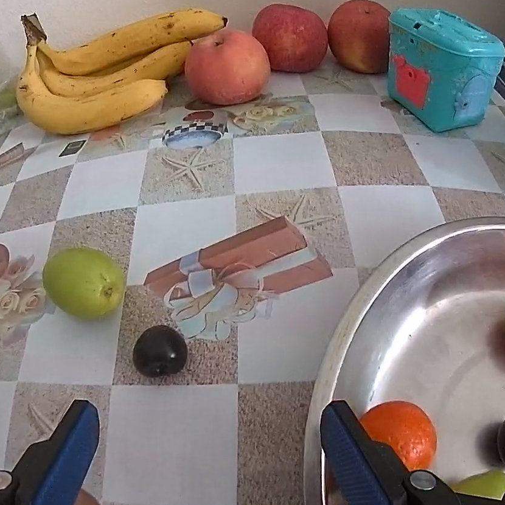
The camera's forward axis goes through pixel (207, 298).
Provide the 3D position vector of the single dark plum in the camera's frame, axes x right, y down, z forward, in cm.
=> (-2.2, 2.0, 17.3)
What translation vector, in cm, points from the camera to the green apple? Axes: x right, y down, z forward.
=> (-6.4, -1.3, 18.5)
